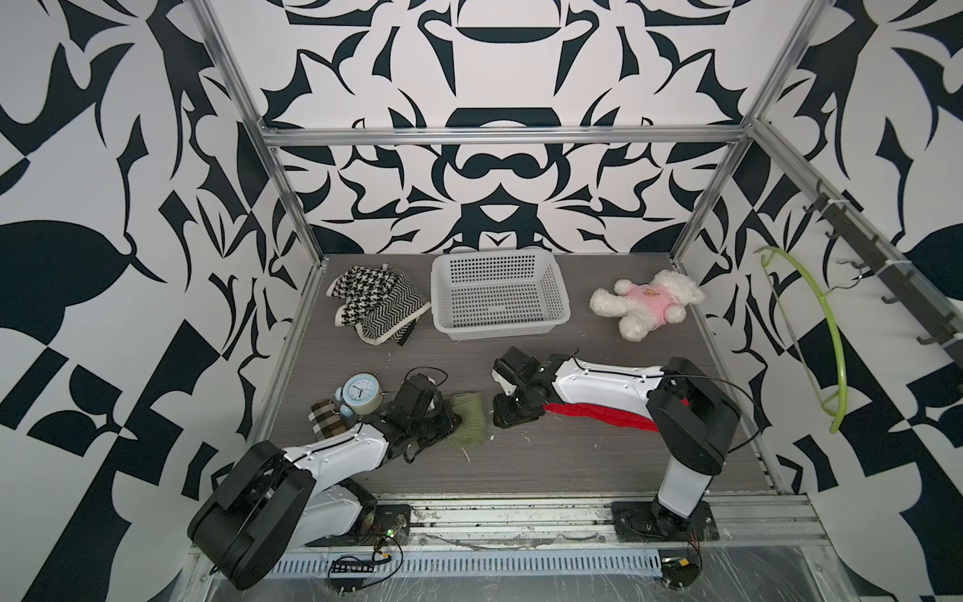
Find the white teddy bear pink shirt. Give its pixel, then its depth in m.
(641, 308), 1.006 m
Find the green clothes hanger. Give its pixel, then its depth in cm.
(825, 404), 68.6 cm
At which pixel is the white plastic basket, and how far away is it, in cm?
(477, 293), 112.0 cm
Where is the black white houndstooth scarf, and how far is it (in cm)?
(380, 302), 96.7 cm
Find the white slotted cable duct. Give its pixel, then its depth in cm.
(316, 565), 71.4 cm
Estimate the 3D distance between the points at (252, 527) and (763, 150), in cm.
115.2
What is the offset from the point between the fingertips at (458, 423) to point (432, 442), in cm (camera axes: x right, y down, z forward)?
-4.9, 1.2, -8.7
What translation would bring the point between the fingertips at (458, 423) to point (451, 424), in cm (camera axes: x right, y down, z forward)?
-0.6, -3.4, -10.5
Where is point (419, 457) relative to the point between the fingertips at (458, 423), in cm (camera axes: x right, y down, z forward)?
-8.4, 6.2, -3.9
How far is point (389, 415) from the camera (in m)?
0.705
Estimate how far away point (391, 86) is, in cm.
86.1
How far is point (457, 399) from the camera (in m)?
0.865
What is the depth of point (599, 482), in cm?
81.5
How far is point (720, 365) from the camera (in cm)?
103.7
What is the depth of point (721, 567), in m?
0.716
